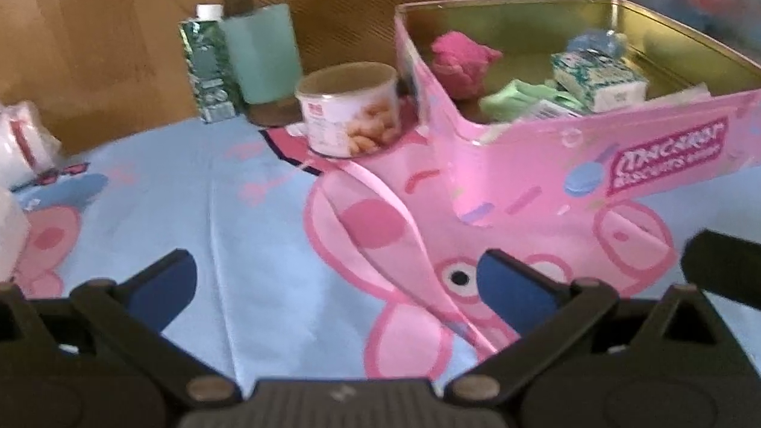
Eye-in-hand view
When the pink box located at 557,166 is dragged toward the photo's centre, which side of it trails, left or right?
right
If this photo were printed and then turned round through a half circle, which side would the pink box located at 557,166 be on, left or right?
left
